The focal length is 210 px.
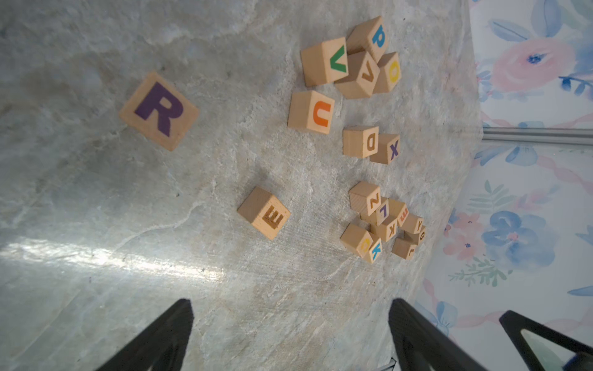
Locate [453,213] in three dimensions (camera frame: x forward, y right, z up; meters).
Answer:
(0.673, 0.525, -0.075)

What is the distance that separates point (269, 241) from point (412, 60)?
0.321 meters

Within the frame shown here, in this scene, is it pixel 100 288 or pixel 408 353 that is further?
pixel 100 288

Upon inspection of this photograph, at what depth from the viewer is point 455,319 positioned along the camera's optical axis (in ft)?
1.911

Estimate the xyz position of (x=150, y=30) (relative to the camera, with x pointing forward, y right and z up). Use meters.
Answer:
(0.126, -0.086, 0.090)

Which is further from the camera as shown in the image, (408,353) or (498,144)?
(498,144)

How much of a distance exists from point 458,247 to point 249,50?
0.769 metres

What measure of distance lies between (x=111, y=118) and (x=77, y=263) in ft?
0.289

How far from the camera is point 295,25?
0.182 metres

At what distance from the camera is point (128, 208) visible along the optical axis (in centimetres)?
14.0

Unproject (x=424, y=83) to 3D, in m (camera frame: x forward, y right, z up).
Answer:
(0.347, 0.222, 0.165)

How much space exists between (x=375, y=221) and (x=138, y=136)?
285mm

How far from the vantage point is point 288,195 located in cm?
22.3

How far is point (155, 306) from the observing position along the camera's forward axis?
165mm

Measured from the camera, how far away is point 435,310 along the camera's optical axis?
24.30 inches

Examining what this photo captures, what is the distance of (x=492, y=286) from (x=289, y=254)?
2.140 feet

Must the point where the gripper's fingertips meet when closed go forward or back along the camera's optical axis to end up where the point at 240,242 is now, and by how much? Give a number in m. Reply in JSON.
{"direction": "forward", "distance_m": 0.105}

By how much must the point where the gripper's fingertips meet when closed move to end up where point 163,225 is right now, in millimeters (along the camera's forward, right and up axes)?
(60, -97, 25)

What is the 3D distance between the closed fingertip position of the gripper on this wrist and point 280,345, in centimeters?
22.9

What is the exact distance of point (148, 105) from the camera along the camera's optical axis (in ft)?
0.362

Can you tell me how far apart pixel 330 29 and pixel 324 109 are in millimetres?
85

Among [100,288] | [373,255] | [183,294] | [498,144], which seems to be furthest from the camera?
[498,144]

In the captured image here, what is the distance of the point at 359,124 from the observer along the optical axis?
268 millimetres

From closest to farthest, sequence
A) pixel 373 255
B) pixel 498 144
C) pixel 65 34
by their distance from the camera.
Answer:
pixel 65 34 < pixel 373 255 < pixel 498 144

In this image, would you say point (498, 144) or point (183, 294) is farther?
point (498, 144)

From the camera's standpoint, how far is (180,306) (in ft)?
0.280

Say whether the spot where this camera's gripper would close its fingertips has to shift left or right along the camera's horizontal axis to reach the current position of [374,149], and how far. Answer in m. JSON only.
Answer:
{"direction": "right", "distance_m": 0.099}
